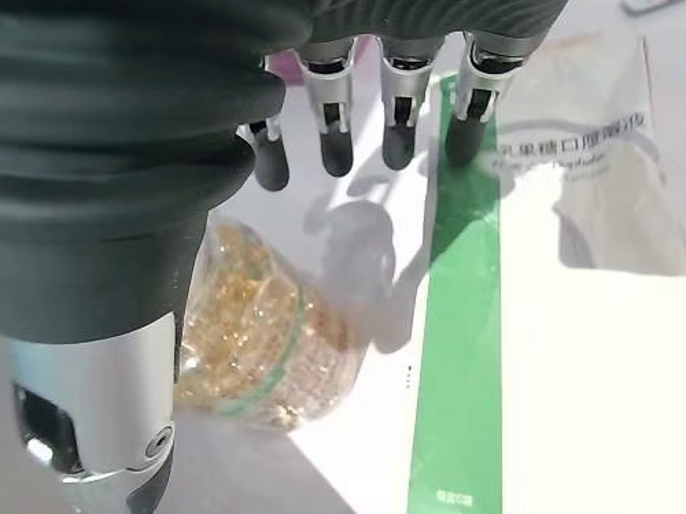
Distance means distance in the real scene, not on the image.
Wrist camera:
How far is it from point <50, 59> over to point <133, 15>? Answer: 1.0 cm
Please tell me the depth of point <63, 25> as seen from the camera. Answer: 4.3 cm
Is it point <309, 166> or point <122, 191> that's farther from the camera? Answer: point <309, 166>
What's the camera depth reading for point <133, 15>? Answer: 4.5 cm
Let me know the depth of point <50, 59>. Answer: 4.5 cm
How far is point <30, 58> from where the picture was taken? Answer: 4.5 cm
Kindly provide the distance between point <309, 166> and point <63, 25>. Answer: 19.5 cm
